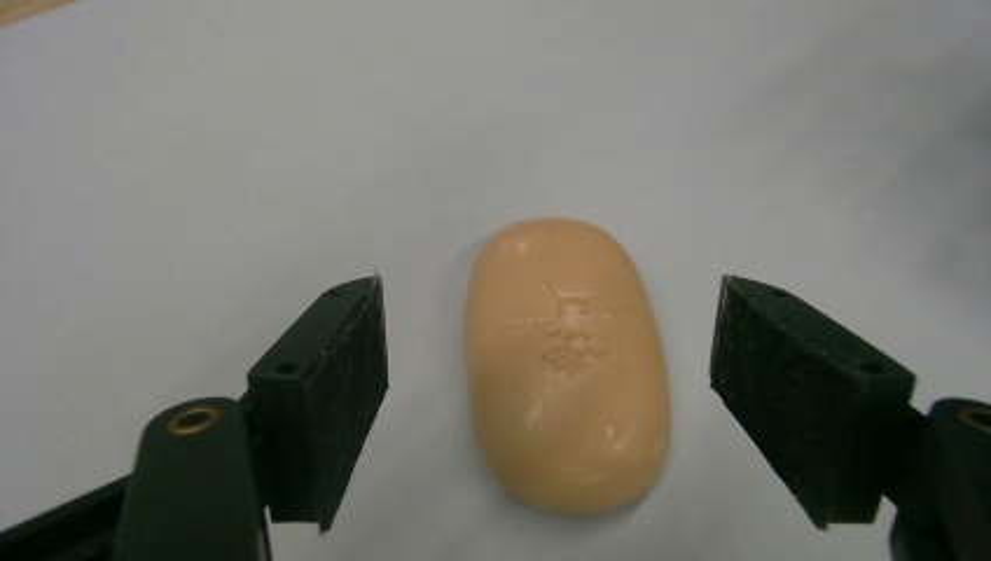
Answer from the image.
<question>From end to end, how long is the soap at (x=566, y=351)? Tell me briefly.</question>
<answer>close to 0.088 metres</answer>
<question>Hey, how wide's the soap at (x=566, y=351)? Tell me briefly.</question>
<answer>About 0.056 metres.</answer>
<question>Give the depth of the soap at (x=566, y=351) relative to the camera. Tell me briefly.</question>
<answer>Around 0.141 metres.</answer>
